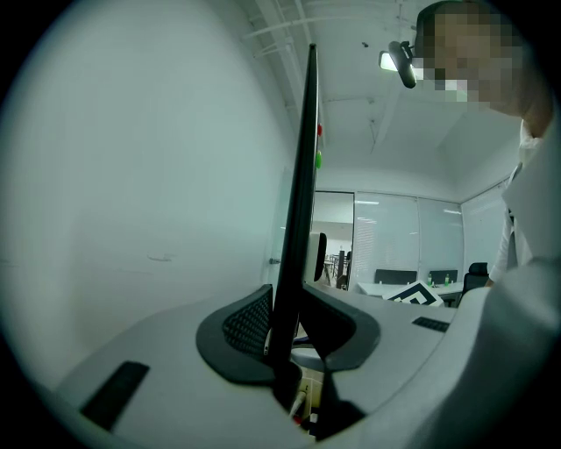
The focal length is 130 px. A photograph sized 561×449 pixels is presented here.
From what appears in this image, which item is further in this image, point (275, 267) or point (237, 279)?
point (275, 267)

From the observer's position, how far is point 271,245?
5.213 feet

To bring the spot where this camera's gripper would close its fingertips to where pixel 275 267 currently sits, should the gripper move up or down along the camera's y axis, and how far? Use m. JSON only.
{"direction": "down", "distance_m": 0.563}

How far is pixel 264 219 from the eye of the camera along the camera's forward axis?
4.621ft

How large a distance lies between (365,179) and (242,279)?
252.2cm

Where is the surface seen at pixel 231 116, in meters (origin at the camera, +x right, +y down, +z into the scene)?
(-0.382, -0.811, 0.811)

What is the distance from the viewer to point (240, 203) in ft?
3.371

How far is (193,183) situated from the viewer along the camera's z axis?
622 millimetres

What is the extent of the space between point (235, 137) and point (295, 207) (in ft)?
3.558

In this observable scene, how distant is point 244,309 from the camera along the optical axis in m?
0.065

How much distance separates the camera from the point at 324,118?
6.409ft

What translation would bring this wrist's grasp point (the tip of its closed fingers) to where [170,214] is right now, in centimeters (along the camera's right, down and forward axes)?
(-53.5, -9.0, 40.5)

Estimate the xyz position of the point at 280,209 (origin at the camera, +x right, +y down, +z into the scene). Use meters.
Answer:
(-0.013, -0.184, 1.839)

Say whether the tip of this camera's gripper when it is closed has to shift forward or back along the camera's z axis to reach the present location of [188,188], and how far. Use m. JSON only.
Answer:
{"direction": "forward", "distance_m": 0.487}

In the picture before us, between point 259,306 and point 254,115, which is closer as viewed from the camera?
point 259,306

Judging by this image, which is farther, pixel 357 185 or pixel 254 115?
pixel 357 185

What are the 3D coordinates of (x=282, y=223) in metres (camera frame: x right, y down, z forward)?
(0.012, 0.015, 1.922)

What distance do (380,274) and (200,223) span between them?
244.0 centimetres

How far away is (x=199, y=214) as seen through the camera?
675 millimetres

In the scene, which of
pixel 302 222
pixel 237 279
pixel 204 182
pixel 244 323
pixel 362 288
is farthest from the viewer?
pixel 362 288

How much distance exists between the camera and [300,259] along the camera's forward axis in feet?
0.310

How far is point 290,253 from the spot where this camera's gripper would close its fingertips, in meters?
0.034

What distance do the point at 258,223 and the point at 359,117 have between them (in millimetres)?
2503

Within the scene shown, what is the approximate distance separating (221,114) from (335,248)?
2.530m

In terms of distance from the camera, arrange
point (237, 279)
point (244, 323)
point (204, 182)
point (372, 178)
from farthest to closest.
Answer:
point (372, 178) → point (237, 279) → point (204, 182) → point (244, 323)

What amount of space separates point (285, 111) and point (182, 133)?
2008 mm

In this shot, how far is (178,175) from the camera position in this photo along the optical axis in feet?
1.760
